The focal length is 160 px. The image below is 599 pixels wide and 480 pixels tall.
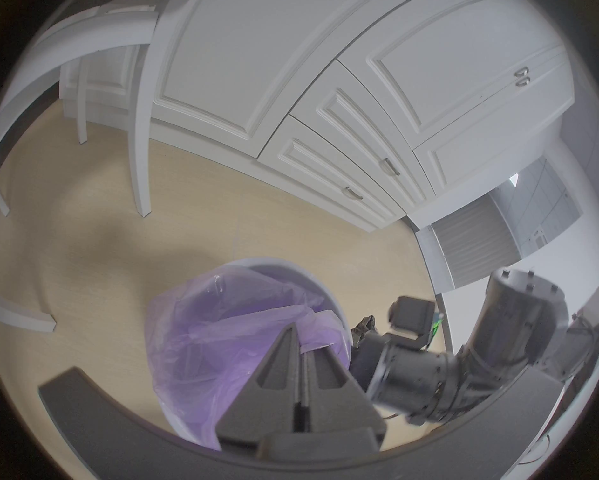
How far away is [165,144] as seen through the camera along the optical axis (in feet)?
1.27

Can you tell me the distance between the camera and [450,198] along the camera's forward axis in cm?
149.2

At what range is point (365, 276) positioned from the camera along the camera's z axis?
75.9 cm

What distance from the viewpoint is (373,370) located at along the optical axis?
0.07 metres

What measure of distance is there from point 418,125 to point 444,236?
6645 millimetres

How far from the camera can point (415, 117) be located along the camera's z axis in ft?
1.18

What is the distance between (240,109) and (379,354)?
1.723 feet

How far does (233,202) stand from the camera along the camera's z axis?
478mm

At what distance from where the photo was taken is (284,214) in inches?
23.36

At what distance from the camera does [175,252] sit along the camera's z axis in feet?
1.05

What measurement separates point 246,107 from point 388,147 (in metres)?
0.45

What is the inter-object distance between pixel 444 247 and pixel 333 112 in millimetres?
6773

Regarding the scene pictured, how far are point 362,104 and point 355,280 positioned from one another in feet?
2.11

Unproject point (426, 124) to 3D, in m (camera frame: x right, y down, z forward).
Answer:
(0.404, -0.369, 0.373)

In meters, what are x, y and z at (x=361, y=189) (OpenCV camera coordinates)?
(0.256, -0.209, 0.642)

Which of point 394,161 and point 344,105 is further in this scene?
point 394,161

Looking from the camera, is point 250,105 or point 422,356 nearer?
point 422,356

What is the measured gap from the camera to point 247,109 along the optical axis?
350 millimetres

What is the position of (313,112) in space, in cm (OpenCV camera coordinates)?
(3.5, -33.9, 37.1)

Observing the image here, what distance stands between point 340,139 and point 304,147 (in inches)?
4.45

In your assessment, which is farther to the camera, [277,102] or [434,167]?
[434,167]

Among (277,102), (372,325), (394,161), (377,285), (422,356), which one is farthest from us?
(377,285)

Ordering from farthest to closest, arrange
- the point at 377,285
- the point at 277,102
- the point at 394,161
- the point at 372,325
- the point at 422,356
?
the point at 377,285 → the point at 394,161 → the point at 372,325 → the point at 277,102 → the point at 422,356
